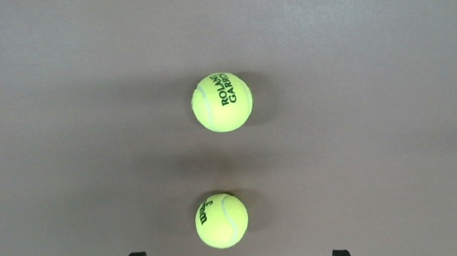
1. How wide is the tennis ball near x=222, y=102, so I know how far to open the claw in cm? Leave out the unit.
6.5
